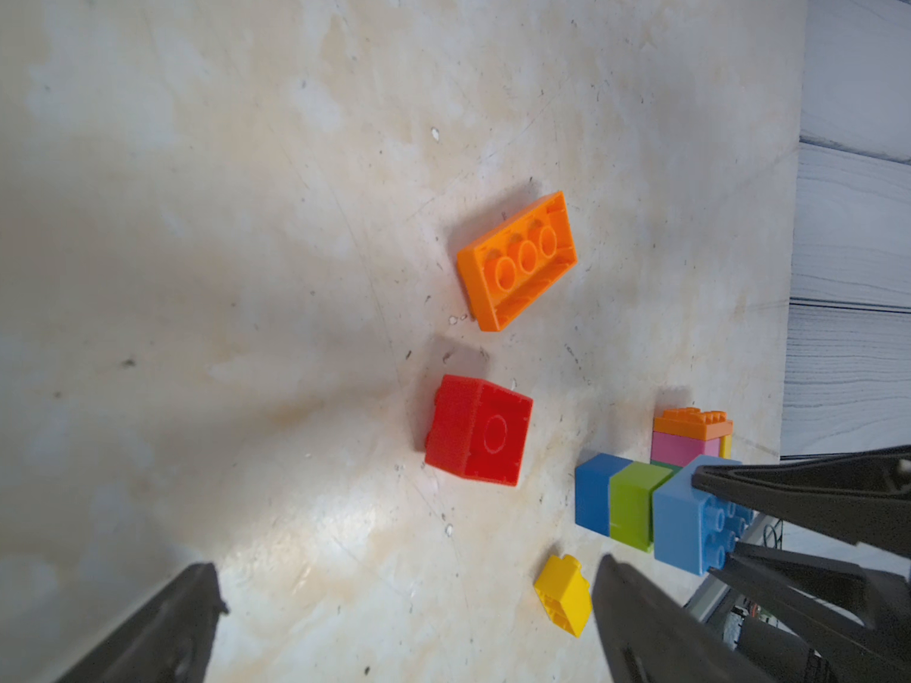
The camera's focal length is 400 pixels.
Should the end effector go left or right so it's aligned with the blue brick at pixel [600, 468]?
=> right
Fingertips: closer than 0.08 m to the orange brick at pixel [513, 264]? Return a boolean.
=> false
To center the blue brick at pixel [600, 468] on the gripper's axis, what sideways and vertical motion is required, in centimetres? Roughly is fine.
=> right by 11 cm, down by 6 cm
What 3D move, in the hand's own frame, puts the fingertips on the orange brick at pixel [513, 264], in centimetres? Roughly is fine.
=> right by 5 cm, up by 4 cm, forward by 9 cm
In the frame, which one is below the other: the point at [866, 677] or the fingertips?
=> the point at [866, 677]
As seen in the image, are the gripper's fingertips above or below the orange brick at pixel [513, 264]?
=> below
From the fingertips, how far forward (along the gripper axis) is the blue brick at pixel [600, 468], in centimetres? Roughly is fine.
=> 10 cm
